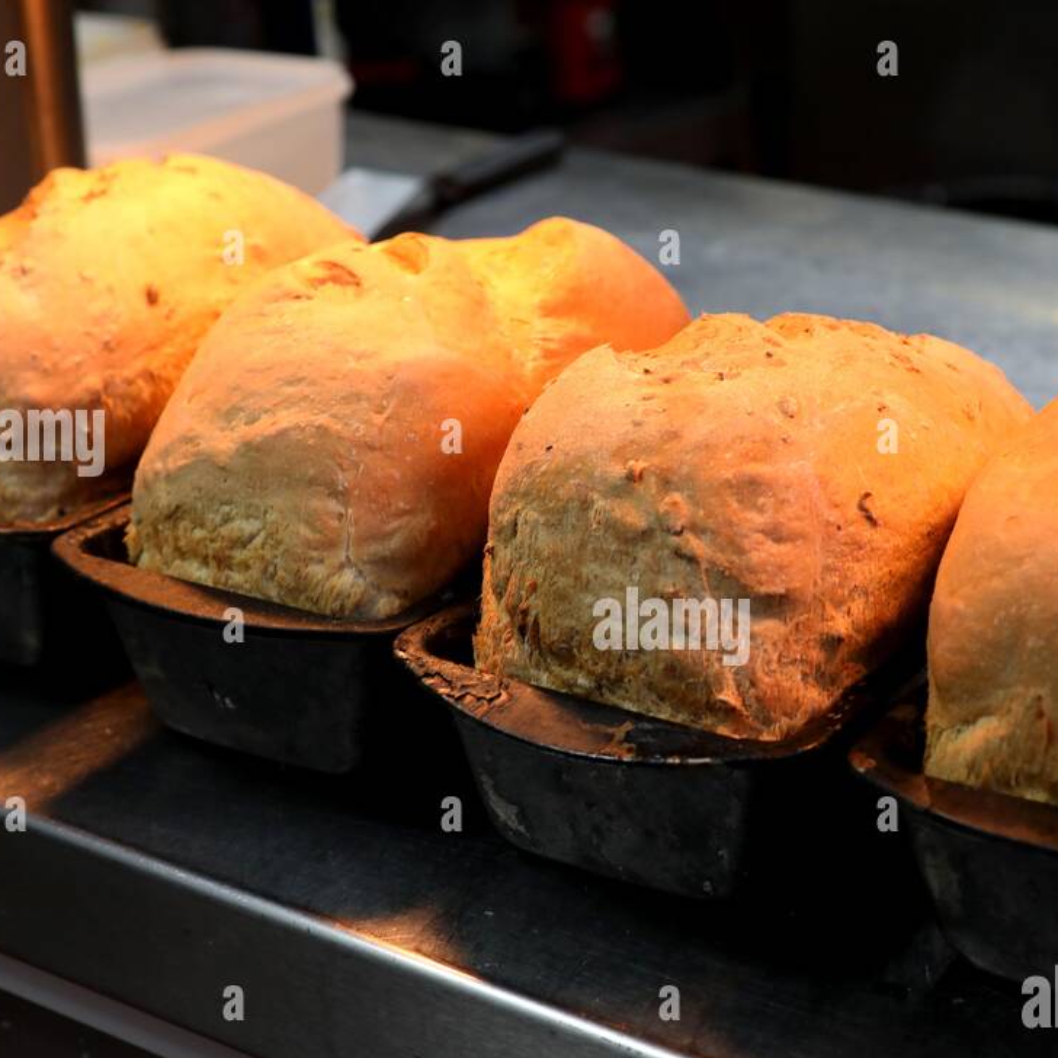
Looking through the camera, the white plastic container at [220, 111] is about 1.58 m away.
